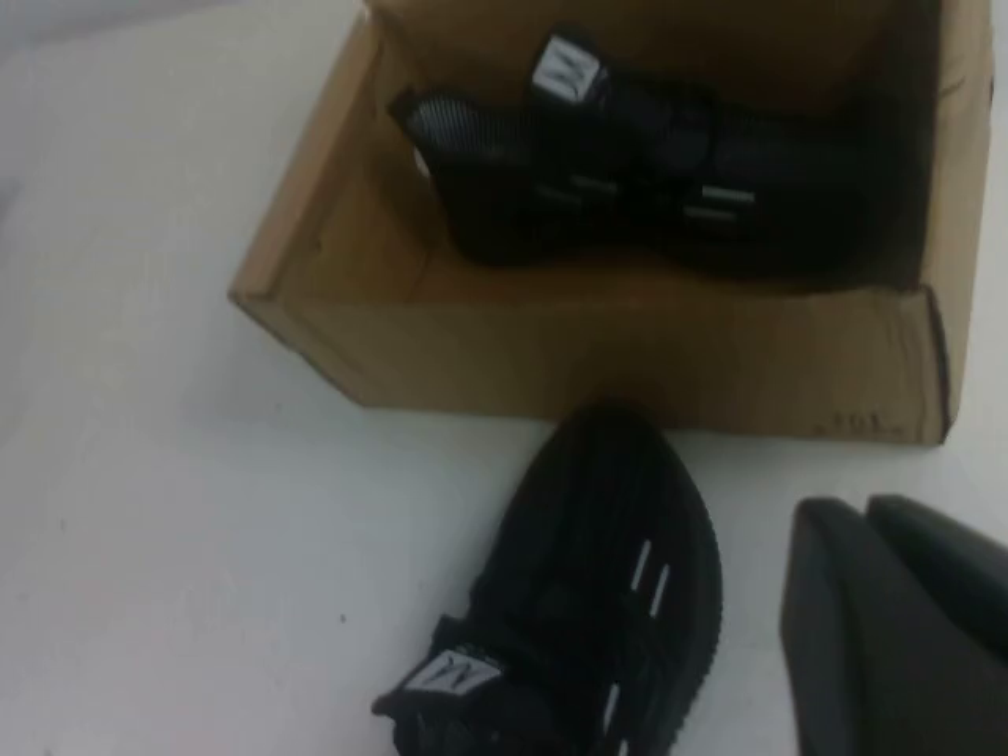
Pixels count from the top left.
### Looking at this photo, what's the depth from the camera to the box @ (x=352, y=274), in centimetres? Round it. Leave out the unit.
54

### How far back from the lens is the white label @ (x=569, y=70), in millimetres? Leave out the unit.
472

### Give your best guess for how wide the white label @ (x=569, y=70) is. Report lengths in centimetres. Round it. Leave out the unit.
3

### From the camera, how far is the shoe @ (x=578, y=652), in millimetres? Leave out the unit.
370

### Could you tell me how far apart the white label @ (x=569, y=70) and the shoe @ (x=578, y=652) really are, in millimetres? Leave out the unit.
280

